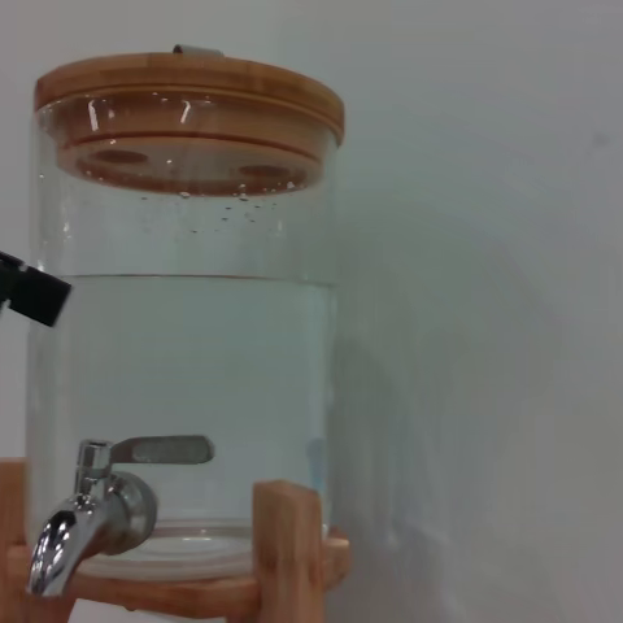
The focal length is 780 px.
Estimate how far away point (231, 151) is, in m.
0.342
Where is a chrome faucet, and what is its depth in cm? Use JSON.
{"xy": [110, 513], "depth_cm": 31.3}
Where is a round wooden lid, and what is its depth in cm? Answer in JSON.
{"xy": [194, 72], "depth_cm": 32.6}
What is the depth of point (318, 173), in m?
0.378
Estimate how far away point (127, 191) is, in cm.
34.0
